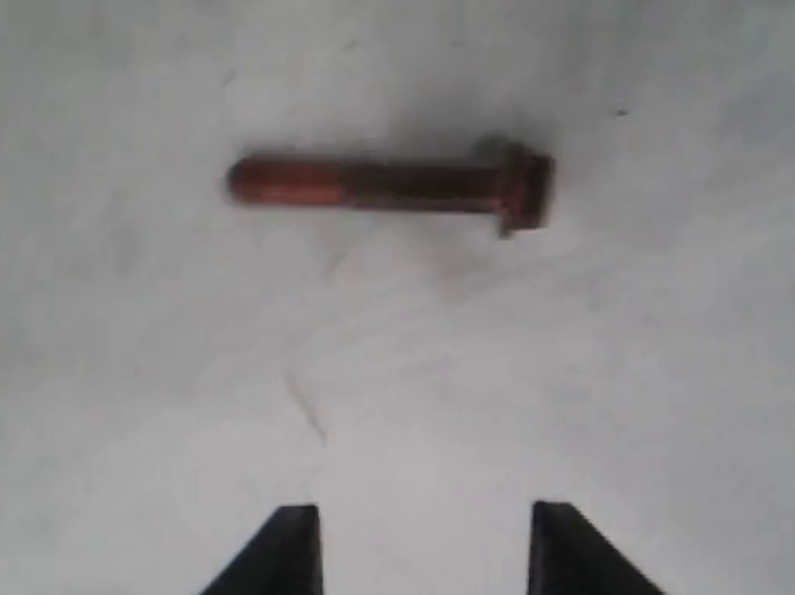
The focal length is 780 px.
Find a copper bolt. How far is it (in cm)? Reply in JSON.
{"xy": [388, 179], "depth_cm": 18.6}
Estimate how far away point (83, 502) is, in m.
0.248
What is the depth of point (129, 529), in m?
0.250
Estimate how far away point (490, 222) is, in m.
0.188
